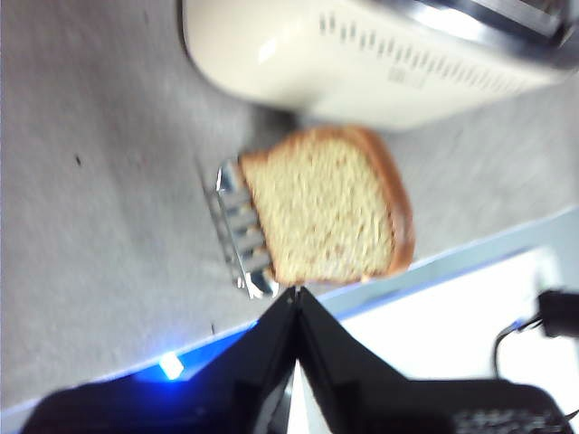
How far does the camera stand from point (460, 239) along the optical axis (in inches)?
18.04

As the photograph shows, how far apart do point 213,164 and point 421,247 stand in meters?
0.234

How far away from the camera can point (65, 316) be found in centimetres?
27.2

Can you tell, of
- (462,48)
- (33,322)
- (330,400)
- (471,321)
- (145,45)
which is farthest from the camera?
(471,321)

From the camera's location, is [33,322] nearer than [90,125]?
Yes

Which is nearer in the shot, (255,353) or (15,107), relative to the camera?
(255,353)

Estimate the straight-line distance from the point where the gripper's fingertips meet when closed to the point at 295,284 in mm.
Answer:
208

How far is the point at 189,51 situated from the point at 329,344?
26.8 cm

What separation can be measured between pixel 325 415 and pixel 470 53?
23.4 centimetres

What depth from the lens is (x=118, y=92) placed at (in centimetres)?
29.5

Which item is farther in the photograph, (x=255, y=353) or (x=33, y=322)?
(x=33, y=322)

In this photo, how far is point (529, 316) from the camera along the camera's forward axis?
0.511m

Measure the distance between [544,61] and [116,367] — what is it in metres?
0.344

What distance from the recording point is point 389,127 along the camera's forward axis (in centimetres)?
41.2

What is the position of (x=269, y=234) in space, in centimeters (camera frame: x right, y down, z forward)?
(-2.2, 1.4, 33.0)

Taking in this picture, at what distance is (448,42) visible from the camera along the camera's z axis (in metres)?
0.232

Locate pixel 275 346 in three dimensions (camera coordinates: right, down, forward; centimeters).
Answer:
(-0.5, 2.9, 9.1)

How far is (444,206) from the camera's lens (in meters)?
0.450

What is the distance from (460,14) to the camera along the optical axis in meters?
0.213

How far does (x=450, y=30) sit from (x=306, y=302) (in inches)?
7.03

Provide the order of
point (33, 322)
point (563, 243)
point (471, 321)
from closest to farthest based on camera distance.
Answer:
point (33, 322)
point (471, 321)
point (563, 243)

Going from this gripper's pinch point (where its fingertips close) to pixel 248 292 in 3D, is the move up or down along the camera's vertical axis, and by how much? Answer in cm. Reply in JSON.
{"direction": "down", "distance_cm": 3.1}

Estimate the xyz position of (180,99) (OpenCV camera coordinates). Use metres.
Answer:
(-0.089, -0.090, 0.316)

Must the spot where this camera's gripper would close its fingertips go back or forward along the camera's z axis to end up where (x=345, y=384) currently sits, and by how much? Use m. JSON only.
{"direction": "back", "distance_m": 0.059}

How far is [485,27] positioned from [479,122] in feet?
0.943

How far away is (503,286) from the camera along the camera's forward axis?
1.610 feet

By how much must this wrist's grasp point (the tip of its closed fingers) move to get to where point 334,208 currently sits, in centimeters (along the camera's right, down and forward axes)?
(2.5, -3.6, 15.3)
